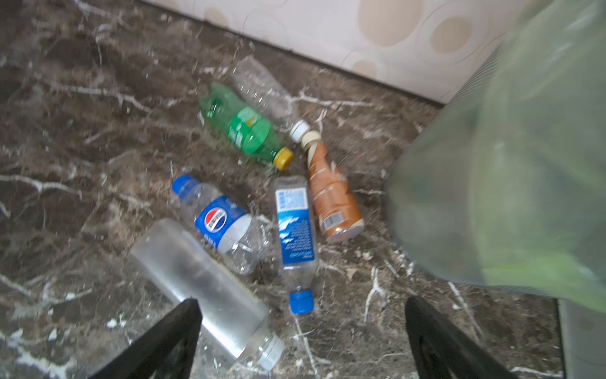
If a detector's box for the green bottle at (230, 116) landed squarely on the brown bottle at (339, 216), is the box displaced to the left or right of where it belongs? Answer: right
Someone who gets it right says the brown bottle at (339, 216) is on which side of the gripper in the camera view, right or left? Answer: right
